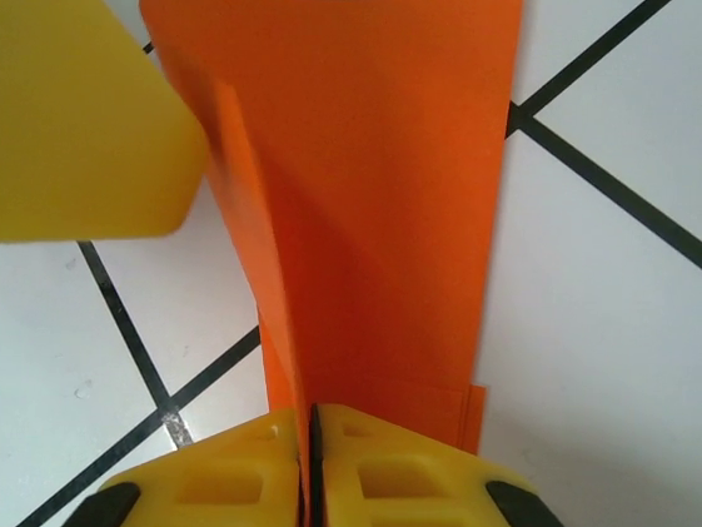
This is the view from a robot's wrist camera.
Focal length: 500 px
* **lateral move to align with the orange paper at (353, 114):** right by 10 mm
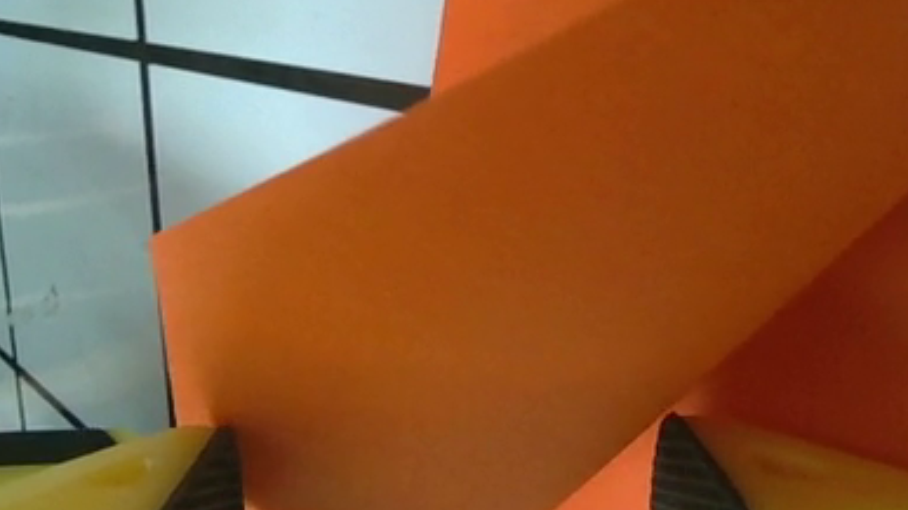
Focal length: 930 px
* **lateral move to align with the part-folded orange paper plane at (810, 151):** right by 26 mm
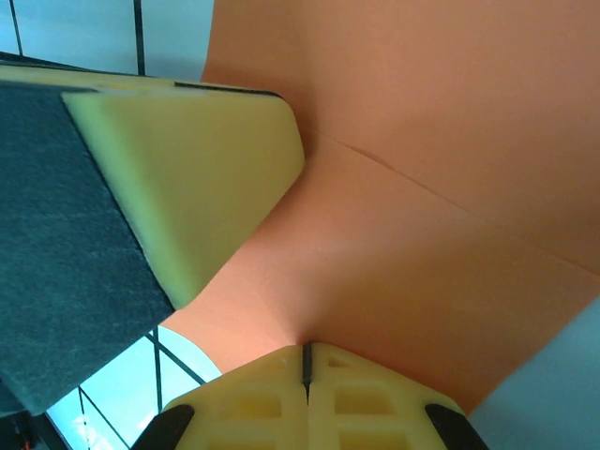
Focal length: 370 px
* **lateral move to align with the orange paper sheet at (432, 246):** right by 23 mm
